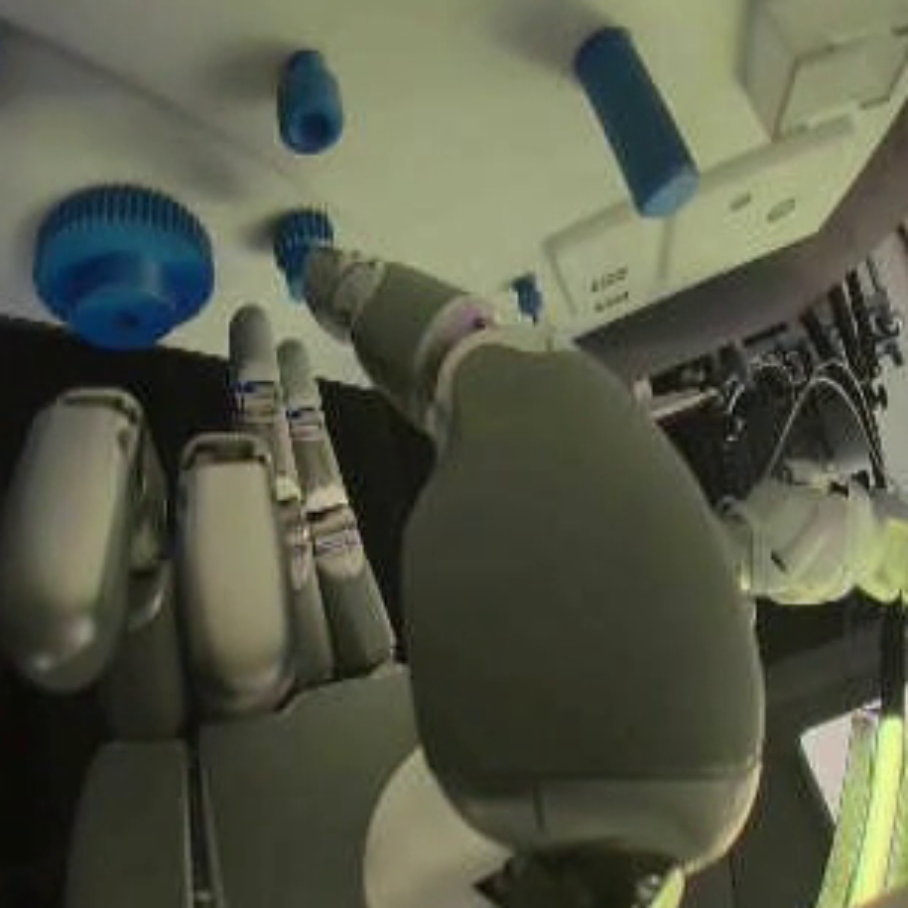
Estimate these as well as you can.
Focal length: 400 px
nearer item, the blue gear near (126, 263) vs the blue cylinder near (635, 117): the blue cylinder
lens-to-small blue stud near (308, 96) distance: 0.064 meters
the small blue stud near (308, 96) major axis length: 0.018 meters
